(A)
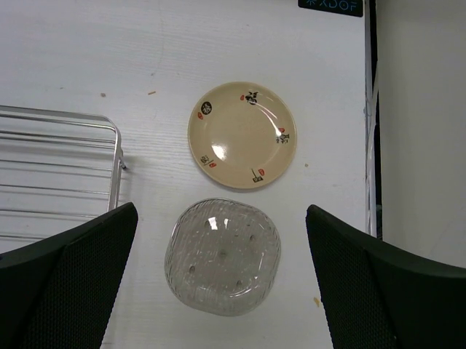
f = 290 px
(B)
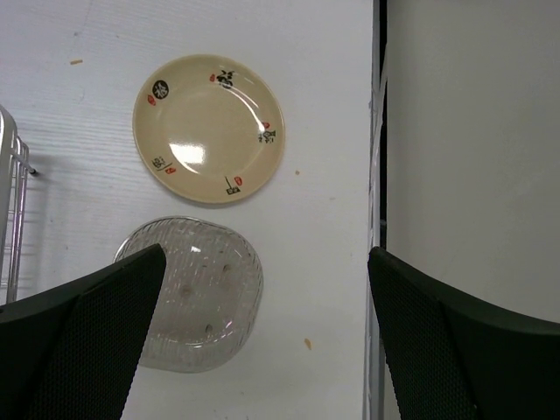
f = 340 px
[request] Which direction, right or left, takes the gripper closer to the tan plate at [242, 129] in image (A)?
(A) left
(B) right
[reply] (B) right
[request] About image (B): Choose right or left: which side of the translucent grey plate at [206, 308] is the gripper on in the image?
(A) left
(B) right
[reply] (B) right
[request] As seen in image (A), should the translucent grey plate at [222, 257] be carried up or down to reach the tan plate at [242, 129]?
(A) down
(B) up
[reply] (B) up
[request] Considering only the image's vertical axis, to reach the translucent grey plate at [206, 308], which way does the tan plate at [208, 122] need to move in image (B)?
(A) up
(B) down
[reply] (B) down
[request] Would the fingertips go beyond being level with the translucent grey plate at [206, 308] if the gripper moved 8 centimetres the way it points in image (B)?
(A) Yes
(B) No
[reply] (A) Yes
